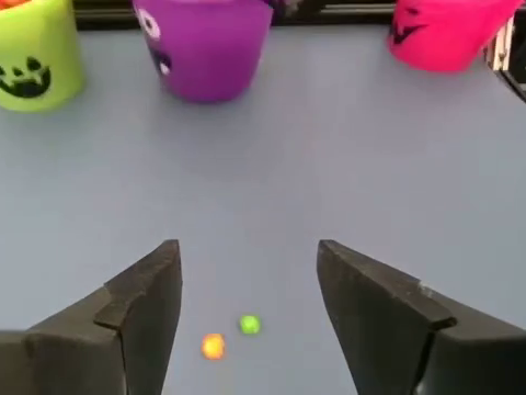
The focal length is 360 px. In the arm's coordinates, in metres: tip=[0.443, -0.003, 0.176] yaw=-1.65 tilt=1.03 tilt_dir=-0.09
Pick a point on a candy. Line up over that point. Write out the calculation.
Candy: at (214, 343)
Where the gripper would land: (232, 385)
Gap right in the image: about -0.013 m
Gap up in the image: about 0.026 m
Image right, in the arm's axes = (cos(yaw), sin(yaw)) = (cos(-1.65), sin(-1.65)) = (-0.079, -0.997)
Image up, in the arm's axes = (-sin(yaw), cos(yaw)) = (0.997, -0.079)
Move = gap right * image right + gap up * image up = -0.013 * (-0.079, -0.997) + 0.026 * (0.997, -0.079) = (0.027, 0.011) m
Target = tip + move = (0.443, -0.003) + (0.027, 0.011) = (0.470, 0.008) m
Distance to move = sqrt(0.027^2 + 0.011^2) = 0.029 m
Lined up before the move (within 0.02 m)? 0.029 >= 0.02, so no
